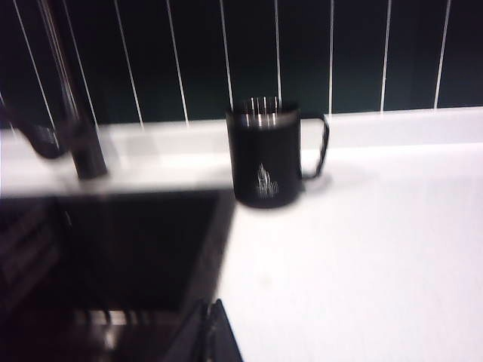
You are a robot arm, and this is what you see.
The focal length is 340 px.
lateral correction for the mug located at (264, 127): Right.
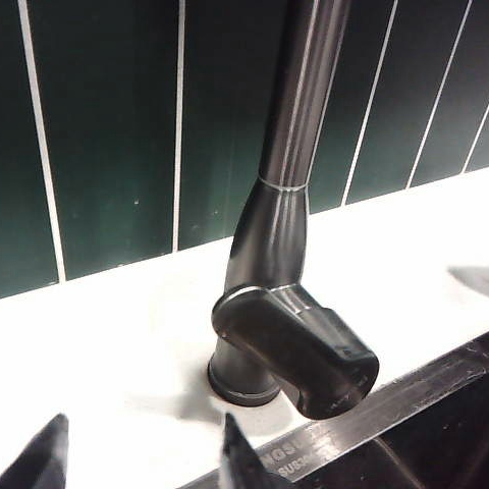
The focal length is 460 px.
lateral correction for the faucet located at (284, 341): Right.
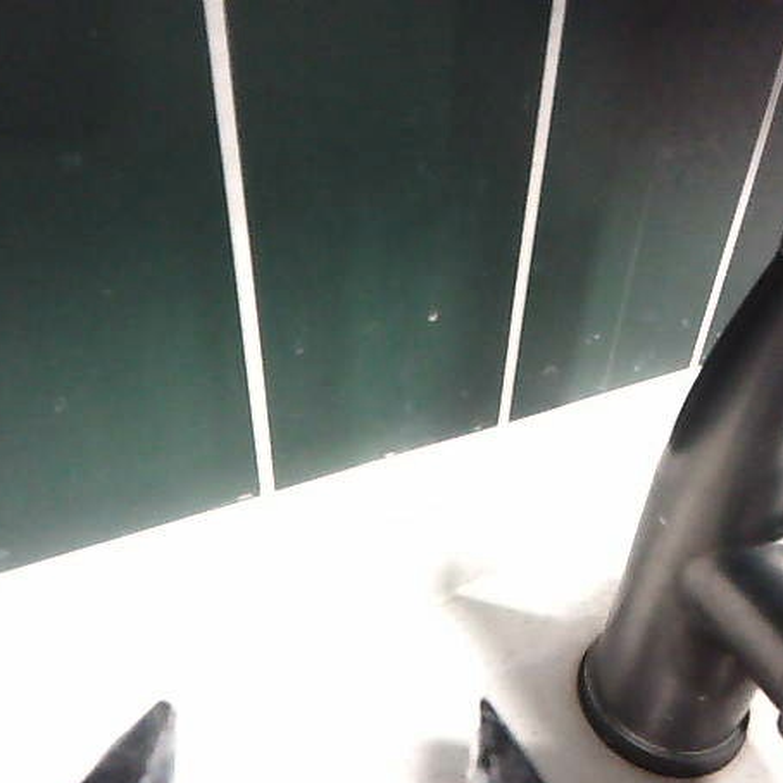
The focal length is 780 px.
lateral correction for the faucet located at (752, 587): Right.
